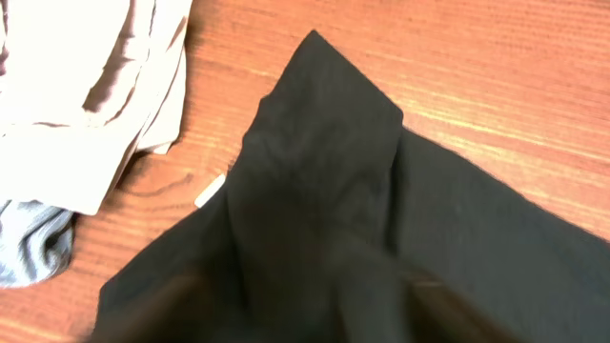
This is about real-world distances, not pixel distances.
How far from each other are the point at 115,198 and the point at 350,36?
0.715 ft

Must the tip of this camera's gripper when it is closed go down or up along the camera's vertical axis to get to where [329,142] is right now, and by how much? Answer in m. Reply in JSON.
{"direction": "up", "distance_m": 0.055}

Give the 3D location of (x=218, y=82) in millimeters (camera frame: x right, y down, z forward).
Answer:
(-68, -70, 241)

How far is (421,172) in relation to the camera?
221 mm

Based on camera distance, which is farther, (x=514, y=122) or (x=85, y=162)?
(x=514, y=122)

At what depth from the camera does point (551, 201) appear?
0.224 metres

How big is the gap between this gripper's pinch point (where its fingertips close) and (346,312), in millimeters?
120

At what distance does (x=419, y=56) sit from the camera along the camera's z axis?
0.251 metres

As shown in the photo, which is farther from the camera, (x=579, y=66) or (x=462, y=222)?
(x=579, y=66)

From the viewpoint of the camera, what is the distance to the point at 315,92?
0.759 feet

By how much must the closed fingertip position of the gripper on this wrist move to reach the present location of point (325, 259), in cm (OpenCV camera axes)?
(1.4, 2.4, 11.1)

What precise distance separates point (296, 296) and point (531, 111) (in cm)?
22.7

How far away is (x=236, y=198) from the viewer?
213 millimetres

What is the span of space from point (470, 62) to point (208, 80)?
0.211m

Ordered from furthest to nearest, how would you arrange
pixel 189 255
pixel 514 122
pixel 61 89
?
1. pixel 514 122
2. pixel 189 255
3. pixel 61 89

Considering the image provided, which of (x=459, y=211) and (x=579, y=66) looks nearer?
(x=459, y=211)

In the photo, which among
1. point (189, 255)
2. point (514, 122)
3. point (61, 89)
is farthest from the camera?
point (514, 122)

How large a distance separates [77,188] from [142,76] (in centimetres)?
8.2

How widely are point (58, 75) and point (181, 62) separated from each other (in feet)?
0.243

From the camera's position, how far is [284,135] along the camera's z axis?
0.224 meters

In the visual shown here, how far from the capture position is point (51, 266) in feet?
0.613

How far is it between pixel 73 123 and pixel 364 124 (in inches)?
7.18

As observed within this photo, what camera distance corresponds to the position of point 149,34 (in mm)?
205

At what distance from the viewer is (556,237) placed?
216 millimetres

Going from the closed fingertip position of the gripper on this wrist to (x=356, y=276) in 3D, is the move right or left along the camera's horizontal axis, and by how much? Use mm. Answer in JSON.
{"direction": "right", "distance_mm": 34}

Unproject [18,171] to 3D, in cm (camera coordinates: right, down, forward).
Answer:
(-16.1, 0.0, 17.1)

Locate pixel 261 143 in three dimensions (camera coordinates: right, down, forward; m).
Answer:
(-0.032, -0.021, 0.224)
